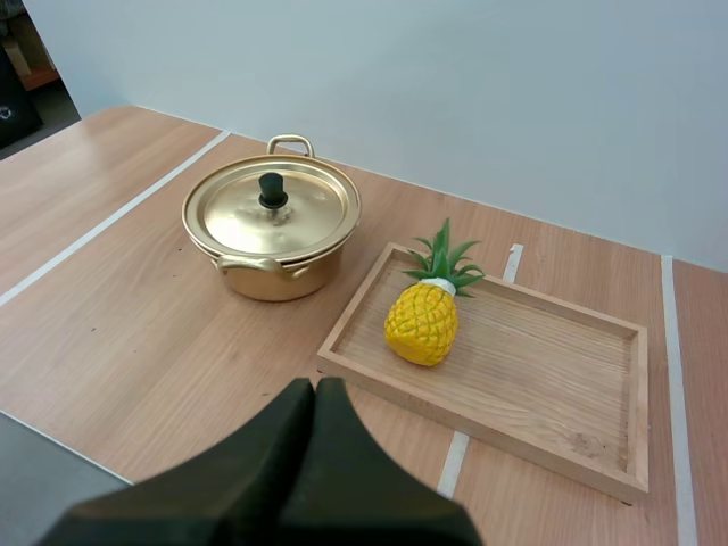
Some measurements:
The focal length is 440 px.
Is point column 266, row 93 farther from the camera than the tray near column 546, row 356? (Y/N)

Y

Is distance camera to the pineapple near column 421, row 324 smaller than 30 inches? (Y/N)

Y

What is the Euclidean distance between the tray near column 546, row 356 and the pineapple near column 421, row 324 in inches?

5.3 inches

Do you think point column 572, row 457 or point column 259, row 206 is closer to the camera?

point column 572, row 457

